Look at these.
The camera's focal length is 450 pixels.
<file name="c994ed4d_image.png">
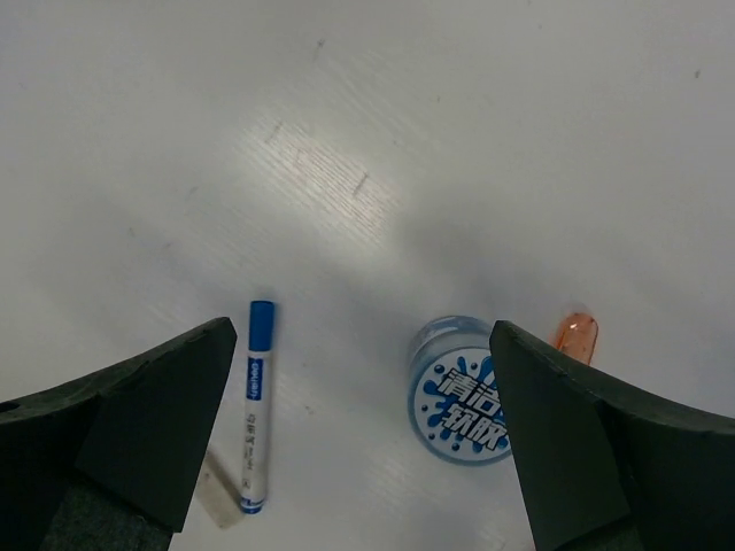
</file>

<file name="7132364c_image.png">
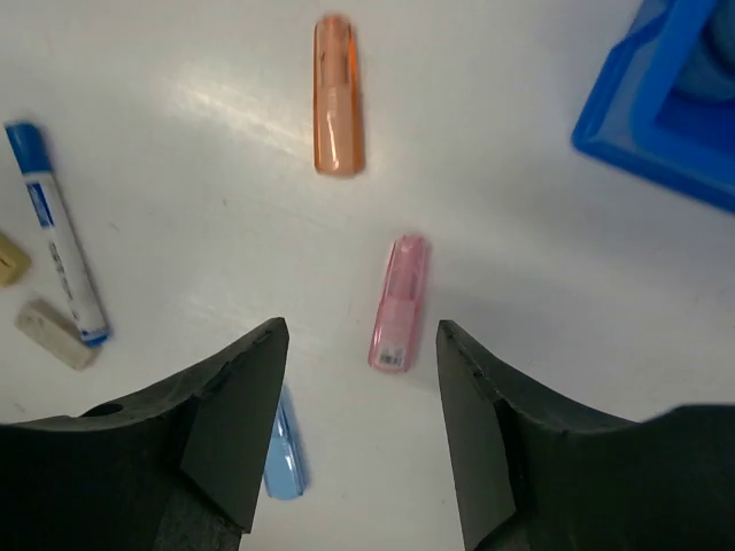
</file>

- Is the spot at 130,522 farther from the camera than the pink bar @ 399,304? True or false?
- False.
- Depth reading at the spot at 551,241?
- Approx. 10.3 inches.
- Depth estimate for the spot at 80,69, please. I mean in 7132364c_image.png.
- Approx. 10.4 inches.
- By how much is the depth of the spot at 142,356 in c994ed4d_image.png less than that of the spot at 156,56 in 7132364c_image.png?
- 6.0 inches.
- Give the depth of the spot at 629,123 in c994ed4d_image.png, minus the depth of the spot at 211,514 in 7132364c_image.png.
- 7.3 inches.
